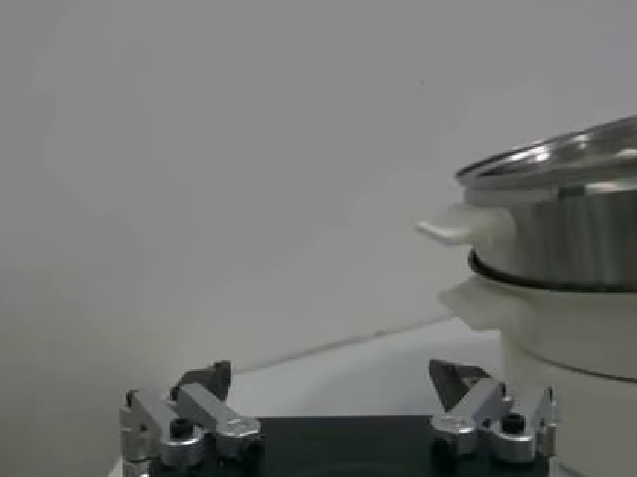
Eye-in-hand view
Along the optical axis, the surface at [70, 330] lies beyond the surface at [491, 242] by 36.0 centimetres.
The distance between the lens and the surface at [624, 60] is 67.0 centimetres.
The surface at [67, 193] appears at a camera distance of 65.9 centimetres.
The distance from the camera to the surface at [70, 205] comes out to 66.2 centimetres.
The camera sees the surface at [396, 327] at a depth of 71.3 centimetres.
